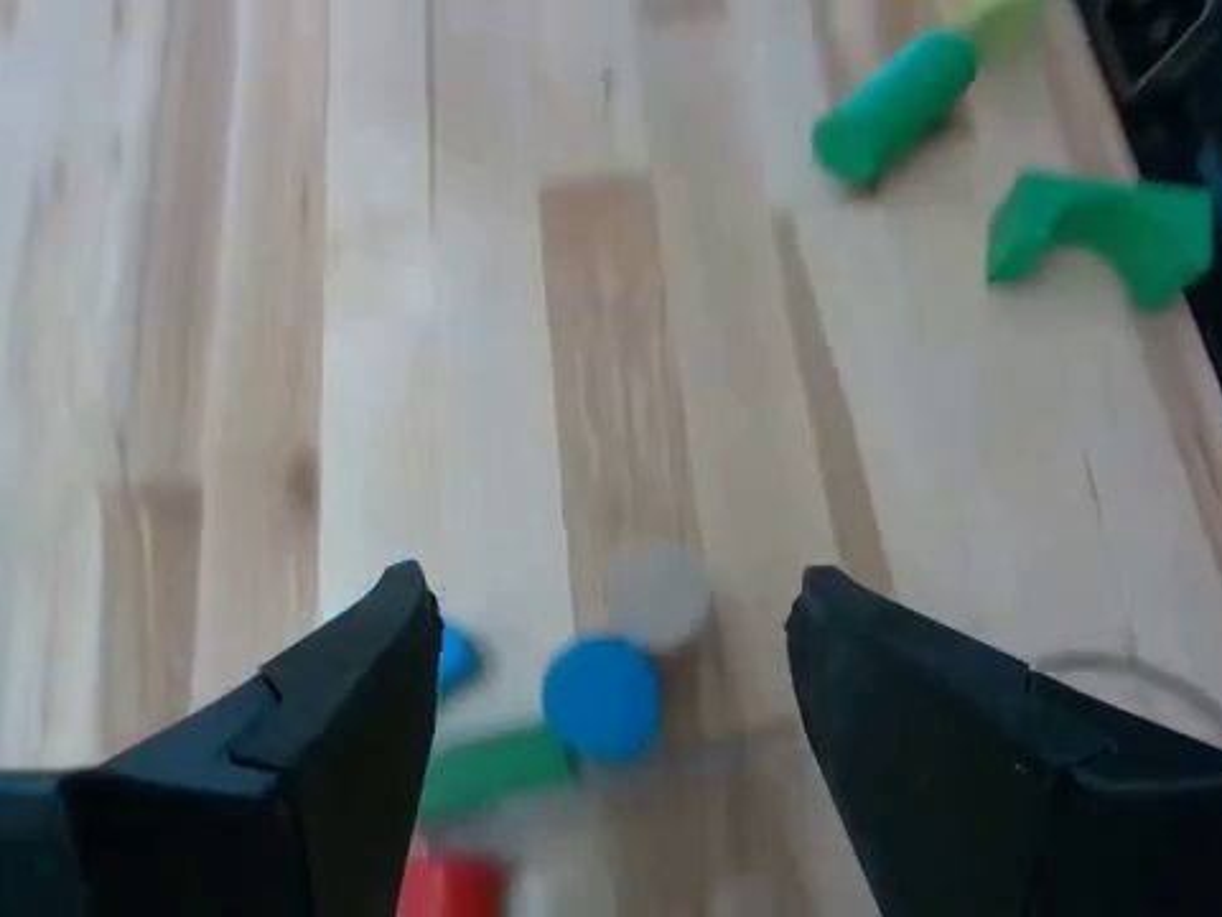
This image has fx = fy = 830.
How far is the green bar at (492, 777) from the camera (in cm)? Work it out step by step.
Real size ≈ 1.9 cm
Endpoints: (481, 738), (500, 802)
Apparent size = sqrt((500 - 481)^2 + (802 - 738)^2) = 67 px
Distance = focal length * real size / apparent size = 830 * 1.9 / 67 = 23.5 cm
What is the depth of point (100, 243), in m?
0.339
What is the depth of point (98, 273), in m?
0.334
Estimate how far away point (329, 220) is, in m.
0.335
